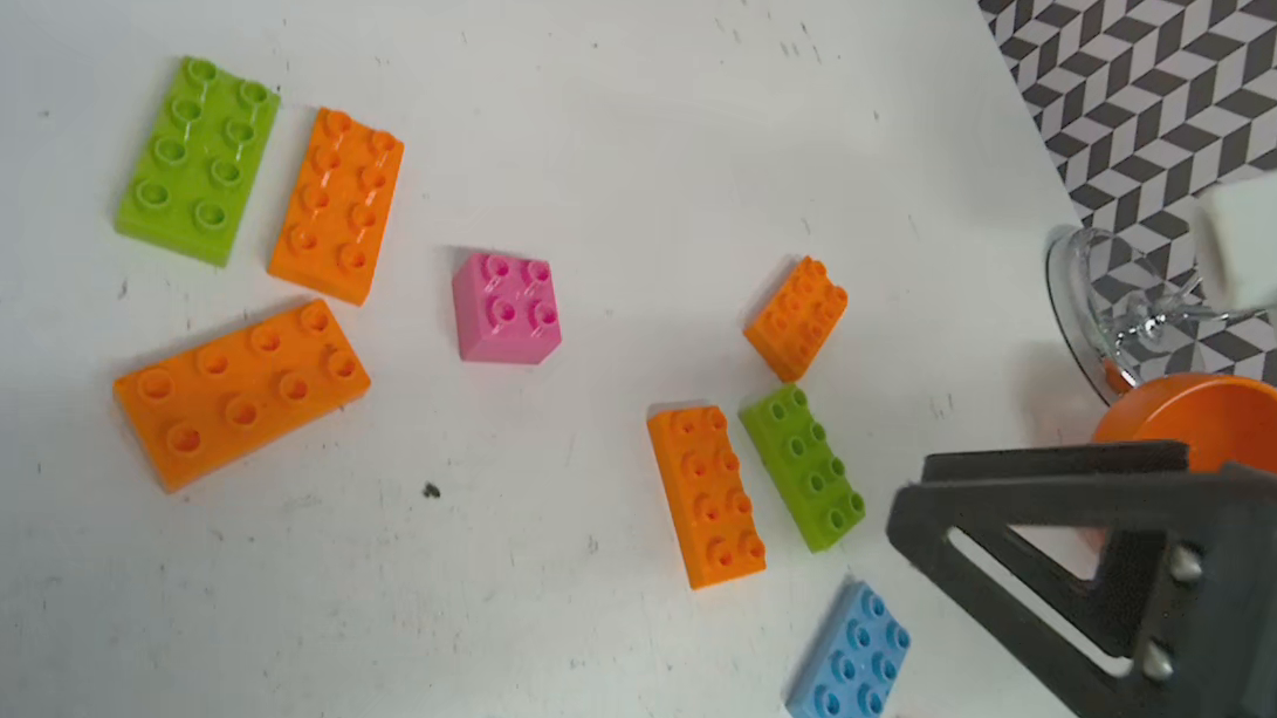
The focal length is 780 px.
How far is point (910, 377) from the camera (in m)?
0.411
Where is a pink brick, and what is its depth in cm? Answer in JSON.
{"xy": [501, 288], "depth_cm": 27.9}
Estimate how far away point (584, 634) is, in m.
0.264
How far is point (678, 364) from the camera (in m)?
0.334
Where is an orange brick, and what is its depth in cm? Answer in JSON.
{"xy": [220, 401], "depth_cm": 22.5}
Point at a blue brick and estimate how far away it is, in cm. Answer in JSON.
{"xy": [845, 684], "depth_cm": 29.8}
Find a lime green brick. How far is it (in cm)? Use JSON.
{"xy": [182, 210], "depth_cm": 24.2}
